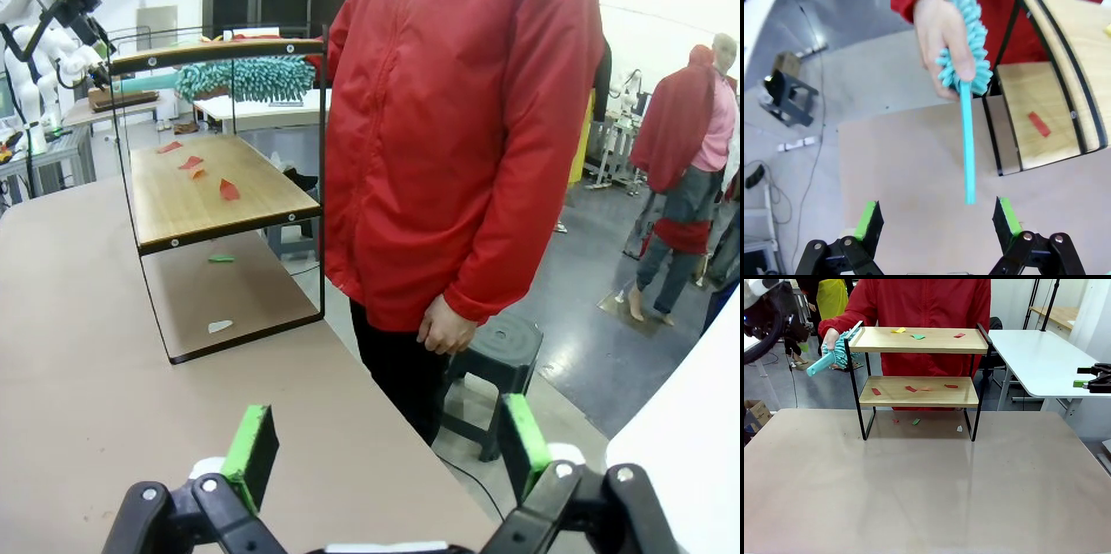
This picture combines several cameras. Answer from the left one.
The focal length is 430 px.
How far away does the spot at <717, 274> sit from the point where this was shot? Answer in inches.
About 96.2in.

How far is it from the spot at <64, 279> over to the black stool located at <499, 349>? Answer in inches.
About 44.2in.

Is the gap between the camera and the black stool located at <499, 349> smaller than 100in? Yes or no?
Yes.

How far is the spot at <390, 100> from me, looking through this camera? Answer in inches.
About 20.9in.

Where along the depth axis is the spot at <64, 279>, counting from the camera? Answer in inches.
About 23.2in.

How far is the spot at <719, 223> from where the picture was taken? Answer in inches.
About 90.8in.

